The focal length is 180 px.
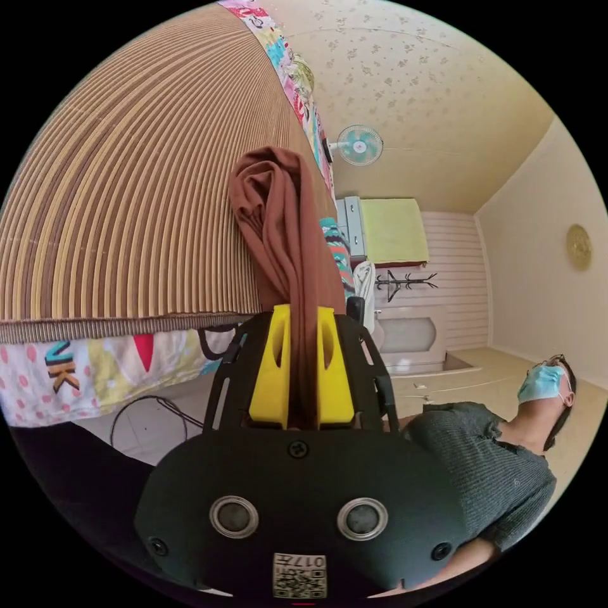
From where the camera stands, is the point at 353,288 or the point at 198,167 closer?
the point at 198,167

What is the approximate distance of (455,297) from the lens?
8.452 ft

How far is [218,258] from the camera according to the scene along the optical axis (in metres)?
0.218

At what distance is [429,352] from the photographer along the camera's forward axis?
2.743m

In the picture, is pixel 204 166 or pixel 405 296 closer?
pixel 204 166

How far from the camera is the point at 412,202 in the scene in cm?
240.8

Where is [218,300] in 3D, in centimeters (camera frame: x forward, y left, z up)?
(21.6, 11.6, 1.3)

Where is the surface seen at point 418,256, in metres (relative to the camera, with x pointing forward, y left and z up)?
(2.451, -1.776, 0.864)

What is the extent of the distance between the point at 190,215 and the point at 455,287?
373.0 centimetres

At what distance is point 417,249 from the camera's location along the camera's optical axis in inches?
96.34

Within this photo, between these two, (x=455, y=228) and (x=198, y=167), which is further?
(x=455, y=228)

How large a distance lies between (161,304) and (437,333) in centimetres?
359.3

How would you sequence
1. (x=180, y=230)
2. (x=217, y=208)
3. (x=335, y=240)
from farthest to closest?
(x=335, y=240) > (x=217, y=208) > (x=180, y=230)

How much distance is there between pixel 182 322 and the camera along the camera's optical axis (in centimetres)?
16.0

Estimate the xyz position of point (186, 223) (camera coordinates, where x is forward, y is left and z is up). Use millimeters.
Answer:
(162, 138, 99)

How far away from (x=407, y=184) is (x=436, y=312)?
2.201 m

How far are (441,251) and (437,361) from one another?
2021 mm

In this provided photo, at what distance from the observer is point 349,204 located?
2.537 m

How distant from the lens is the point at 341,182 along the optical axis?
2.237m

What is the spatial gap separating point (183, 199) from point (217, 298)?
0.131 m

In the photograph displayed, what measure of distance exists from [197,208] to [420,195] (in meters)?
3.459

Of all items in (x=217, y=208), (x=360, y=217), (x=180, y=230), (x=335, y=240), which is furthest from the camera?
(x=360, y=217)

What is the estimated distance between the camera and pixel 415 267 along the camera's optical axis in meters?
2.760
